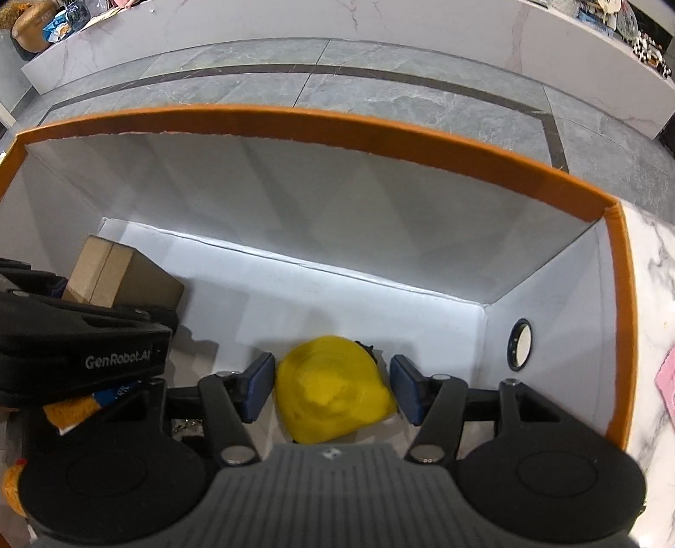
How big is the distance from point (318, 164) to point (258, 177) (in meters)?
0.028

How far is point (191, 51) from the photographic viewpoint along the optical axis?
99.8cm

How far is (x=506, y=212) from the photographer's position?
9.2 cm

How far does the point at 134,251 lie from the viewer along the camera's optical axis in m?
0.133

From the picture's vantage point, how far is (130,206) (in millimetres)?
173

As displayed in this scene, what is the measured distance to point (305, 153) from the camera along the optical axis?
0.095 m

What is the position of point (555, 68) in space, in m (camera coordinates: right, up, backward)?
(0.769, 0.735, -0.764)

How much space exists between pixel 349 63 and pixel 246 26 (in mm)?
458

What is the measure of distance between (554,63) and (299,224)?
1.219 m

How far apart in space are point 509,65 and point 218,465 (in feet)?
4.194

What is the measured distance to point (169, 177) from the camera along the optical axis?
0.128 metres

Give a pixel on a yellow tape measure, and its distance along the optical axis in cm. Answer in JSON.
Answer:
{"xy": [332, 391], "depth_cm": 12.6}

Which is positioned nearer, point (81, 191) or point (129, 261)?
point (129, 261)

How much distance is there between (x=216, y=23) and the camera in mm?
894

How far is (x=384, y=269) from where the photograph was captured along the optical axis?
0.164 metres

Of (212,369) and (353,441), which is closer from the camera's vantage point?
(353,441)

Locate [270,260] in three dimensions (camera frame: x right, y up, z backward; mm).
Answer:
(-40, 8, -190)
